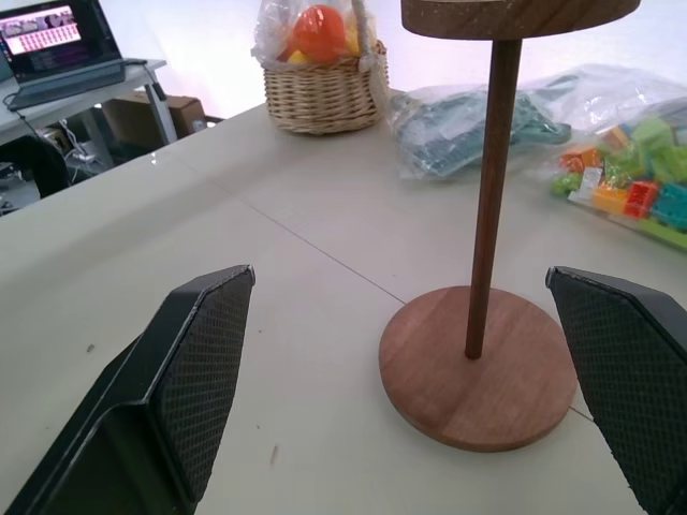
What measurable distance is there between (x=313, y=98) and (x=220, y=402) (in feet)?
2.002

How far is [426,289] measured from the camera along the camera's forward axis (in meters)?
0.394

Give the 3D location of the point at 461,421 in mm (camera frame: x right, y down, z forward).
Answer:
(83, 110, 282)

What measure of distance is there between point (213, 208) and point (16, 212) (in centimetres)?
31.0

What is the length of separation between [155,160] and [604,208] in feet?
2.118

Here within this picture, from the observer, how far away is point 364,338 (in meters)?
0.358

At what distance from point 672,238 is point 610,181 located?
79mm

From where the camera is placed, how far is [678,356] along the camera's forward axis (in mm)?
62

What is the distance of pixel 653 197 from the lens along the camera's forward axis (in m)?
0.401

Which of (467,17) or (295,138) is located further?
(295,138)

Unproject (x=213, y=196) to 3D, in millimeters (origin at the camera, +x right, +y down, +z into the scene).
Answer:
(-171, -82, 583)

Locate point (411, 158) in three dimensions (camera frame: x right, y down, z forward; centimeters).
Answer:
(8.9, -11.8, 51.1)

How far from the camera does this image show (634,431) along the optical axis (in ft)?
0.233

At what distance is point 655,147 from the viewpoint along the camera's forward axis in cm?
40.8

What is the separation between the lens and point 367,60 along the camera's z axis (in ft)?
2.074

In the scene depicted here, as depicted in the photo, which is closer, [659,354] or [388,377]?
[659,354]

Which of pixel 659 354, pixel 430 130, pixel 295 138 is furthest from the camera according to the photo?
pixel 295 138

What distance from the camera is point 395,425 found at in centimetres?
29.4

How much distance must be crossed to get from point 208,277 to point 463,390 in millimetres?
258

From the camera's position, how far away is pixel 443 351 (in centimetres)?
32.8

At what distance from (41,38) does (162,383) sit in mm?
1704

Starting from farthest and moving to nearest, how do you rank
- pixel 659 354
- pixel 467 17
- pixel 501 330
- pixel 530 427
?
pixel 501 330 → pixel 530 427 → pixel 467 17 → pixel 659 354

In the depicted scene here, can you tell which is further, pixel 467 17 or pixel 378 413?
pixel 378 413
